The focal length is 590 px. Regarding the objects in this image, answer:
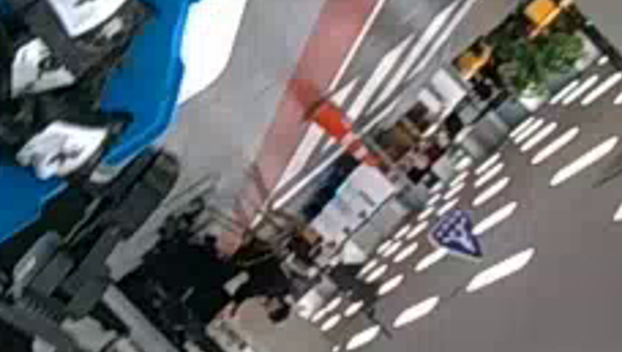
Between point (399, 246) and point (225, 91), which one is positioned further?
point (399, 246)

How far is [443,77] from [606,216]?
4.927m

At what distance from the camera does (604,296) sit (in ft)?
12.785

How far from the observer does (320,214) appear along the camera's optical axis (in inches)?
352.76

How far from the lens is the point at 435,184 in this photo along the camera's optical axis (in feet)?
33.266

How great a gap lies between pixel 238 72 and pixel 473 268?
433.2 centimetres

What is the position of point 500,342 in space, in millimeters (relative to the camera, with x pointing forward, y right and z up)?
(4591, 1544, -1358)

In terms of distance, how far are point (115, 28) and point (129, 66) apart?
125 millimetres

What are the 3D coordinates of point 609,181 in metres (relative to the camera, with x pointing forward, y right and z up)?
(5.607, 2.968, -0.046)

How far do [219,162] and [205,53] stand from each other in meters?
3.666

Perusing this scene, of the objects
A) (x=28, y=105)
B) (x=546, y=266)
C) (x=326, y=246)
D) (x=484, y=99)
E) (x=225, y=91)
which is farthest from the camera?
(x=484, y=99)

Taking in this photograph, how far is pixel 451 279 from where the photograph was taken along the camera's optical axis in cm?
687.0

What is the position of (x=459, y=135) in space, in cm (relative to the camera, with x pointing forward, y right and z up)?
(1041.8, 265.4, 72.5)

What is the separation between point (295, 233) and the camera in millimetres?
9002

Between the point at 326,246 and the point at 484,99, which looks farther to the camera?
the point at 484,99

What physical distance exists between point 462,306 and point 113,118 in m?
5.779

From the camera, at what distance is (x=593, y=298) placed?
3989 millimetres

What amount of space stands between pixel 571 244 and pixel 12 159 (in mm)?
5236

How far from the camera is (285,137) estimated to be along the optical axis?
5.330 meters

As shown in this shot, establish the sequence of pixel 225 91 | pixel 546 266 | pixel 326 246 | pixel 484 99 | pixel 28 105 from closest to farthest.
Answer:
pixel 28 105 < pixel 225 91 < pixel 546 266 < pixel 326 246 < pixel 484 99

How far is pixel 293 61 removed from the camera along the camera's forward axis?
3831mm

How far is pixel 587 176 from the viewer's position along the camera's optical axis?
6.197 m

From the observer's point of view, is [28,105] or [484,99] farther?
[484,99]
